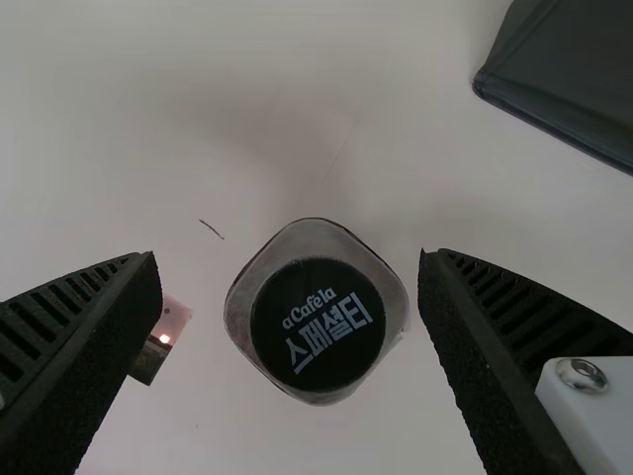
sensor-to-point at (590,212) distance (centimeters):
28.3
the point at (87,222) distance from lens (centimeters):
27.5
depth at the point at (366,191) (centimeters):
28.0
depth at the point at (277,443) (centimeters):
26.2
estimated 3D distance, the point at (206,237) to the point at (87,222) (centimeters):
8.6
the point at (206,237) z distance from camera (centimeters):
27.5
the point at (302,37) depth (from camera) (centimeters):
29.0
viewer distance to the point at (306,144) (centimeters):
28.2
